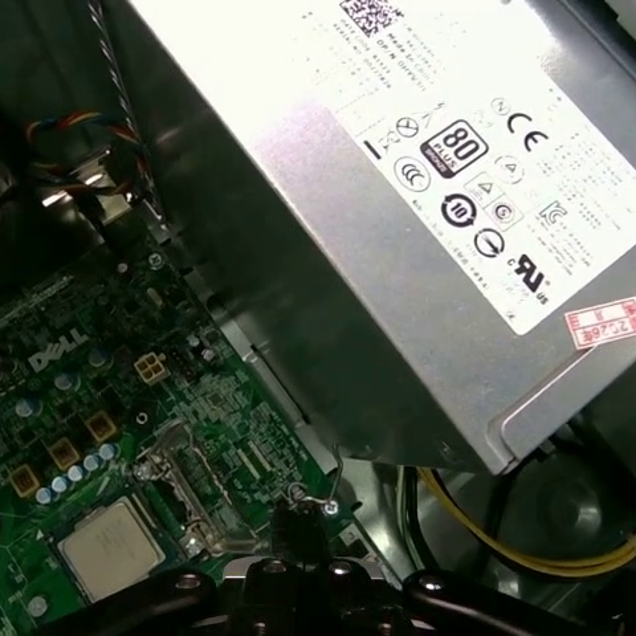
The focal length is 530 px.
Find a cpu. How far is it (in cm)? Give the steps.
Position in the image: (110, 547)
Edges: (75, 573), (146, 527)
Apparent span = √((146 - 75)² + (573 - 527)²) = 85 px
Physical span ≈ 3.2 cm
Distance = focal length · physical span / apparent span = 530 · 3.2 / 85 = 20.0 cm
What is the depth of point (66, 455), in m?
0.21
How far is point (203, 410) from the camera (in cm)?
22.6
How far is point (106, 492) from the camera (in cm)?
21.5
